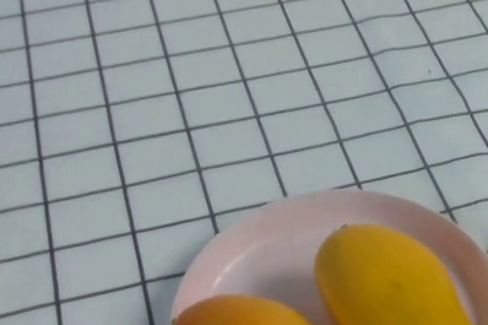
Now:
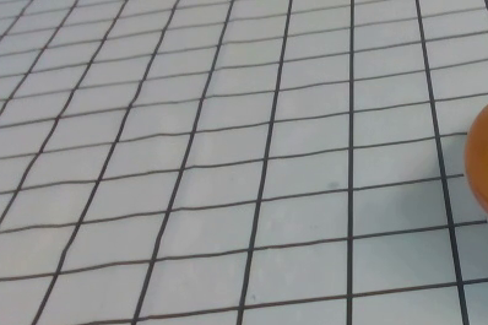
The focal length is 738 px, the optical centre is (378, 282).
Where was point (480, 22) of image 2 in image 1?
[170, 116]
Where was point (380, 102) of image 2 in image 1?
[81, 234]
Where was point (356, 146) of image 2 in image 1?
[62, 299]
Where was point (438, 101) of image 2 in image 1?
[139, 232]
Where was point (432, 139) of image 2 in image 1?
[138, 286]
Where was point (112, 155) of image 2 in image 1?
out of view
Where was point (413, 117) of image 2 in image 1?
[117, 254]
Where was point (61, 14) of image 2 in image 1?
out of view
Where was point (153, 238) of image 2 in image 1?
out of view
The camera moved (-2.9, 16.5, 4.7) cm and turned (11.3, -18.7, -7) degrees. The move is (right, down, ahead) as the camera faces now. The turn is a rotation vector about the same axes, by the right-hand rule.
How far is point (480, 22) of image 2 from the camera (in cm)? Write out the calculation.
Match in image 1: (170, 116)
Lens distortion: small
Corrected for the turn = (170, 116) rotated by (-11.3, 18.7, 7) degrees = (430, 260)
Shift in y = 260 - 22 = 238 px
Pixels from centre = 260 - 282 = -22 px
Depth = (focal length * move down - pixels from centre * move ahead) / shift = (738 * 16.5 - (-22) * 4.7) / 238 = (12177 - (-103.4)) / 238 = 12280.4 / 238 = 51.6 cm
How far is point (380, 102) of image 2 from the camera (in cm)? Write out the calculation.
Match in image 1: (81, 234)
Lens distortion: small
Corrected for the turn = (81, 234) rotated by (-11.3, 18.7, 7) degrees = (335, 360)
Shift in y = 360 - 102 = 258 px
Pixels from centre = 360 - 282 = 78 px
Depth = (focal length * move down - pixels from centre * move ahead) / shift = (738 * 16.5 - 78 * 4.7) / 258 = (12177 - 366.6) / 258 = 11810.4 / 258 = 45.8 cm
